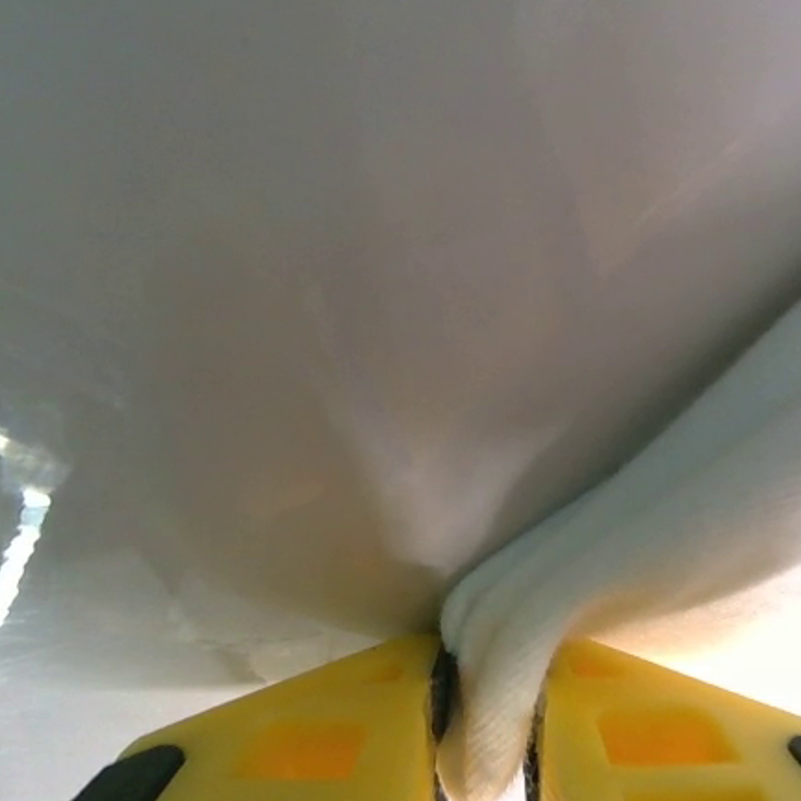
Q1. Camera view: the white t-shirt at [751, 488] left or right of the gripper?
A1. right

